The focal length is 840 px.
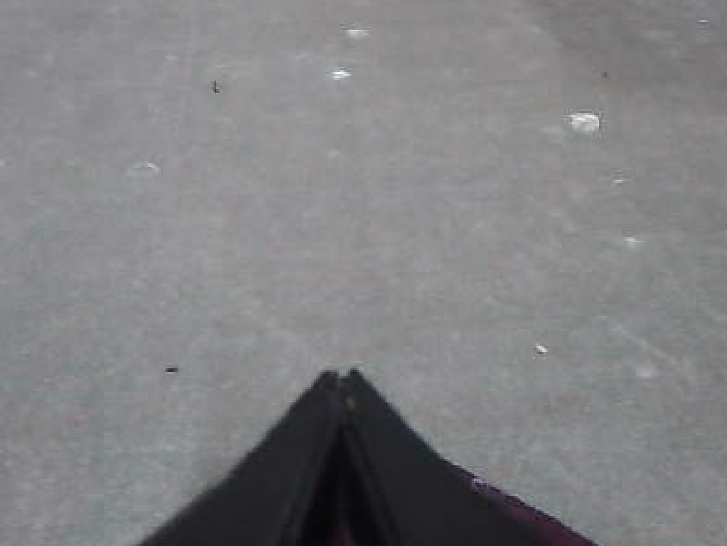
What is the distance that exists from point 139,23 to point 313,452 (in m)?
0.54

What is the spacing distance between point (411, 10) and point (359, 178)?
237 millimetres

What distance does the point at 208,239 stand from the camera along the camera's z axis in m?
0.37

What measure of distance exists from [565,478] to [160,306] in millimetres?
165

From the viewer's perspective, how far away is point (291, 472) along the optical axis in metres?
0.10

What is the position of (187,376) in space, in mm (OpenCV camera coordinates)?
(-63, 37, 301)

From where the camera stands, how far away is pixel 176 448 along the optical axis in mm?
275

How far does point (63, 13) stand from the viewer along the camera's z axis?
594 millimetres

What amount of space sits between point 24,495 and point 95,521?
0.085ft

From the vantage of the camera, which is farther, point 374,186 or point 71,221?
point 374,186

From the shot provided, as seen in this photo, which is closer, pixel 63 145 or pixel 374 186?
pixel 374 186

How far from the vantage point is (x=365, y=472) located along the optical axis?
100 mm

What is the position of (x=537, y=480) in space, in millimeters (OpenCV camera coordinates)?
(54, 64, 265)

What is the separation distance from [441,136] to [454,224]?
0.08 meters

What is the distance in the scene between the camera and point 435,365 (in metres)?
0.31

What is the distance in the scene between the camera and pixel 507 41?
55.0 centimetres

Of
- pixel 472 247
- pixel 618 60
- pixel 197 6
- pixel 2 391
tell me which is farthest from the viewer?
pixel 197 6

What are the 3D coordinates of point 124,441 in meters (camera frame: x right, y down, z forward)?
(-0.078, 0.055, 0.277)

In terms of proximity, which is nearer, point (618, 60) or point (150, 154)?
point (150, 154)

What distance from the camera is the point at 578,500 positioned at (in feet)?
0.85

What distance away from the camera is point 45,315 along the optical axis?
1.074 feet

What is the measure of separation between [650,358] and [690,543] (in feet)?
0.25

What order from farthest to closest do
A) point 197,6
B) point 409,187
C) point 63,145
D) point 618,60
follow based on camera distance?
point 197,6 → point 618,60 → point 63,145 → point 409,187
